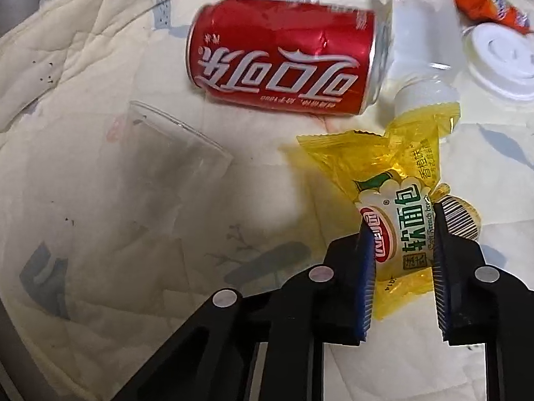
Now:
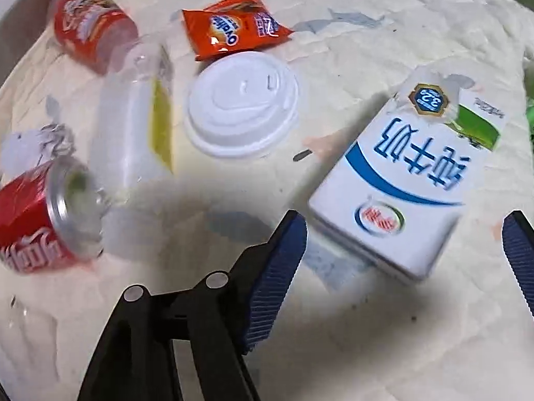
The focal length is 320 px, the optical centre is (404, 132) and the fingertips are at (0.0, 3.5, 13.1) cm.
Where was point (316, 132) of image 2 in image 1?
out of view
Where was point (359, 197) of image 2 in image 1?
out of view
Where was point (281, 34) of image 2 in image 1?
[526, 31]
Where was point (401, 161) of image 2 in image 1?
out of view
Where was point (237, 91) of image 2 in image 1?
[508, 53]
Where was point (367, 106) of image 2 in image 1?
out of view
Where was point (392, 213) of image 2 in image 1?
out of view
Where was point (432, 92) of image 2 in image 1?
out of view
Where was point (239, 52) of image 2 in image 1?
[503, 25]
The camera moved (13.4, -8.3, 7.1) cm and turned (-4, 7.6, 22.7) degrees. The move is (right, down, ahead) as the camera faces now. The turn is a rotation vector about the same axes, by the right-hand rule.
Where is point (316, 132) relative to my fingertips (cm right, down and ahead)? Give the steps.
In image 1: out of view, so can't triangulate
Estimated depth ~ 20.6 cm
Right of the camera = (x - centre x) * depth / focal length = (316 - 404) * 20.6 / 320 = -5.7 cm
Down from the camera = (y - centre y) * depth / focal length = (132 - 132) * 20.6 / 320 = 0.0 cm
From the fingertips = (right, down, depth) - fingertips = (-5.7, 0.0, 20.6) - (0.0, 3.5, 13.1) = (-5.7, -3.5, 7.5) cm
Between the fingers? no
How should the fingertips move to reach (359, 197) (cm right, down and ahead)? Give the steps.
In image 1: out of view, so can't triangulate
Estimated depth ~ 14.1 cm
Right of the camera = (x - centre x) * depth / focal length = (359 - 404) * 14.1 / 320 = -2.0 cm
Down from the camera = (y - centre y) * depth / focal length = (197 - 132) * 14.1 / 320 = 2.9 cm
From the fingertips = (right, down, depth) - fingertips = (-2.0, 2.9, 14.1) - (0.0, 3.5, 13.1) = (-2.0, -0.6, 1.0) cm
Between the fingers? maybe
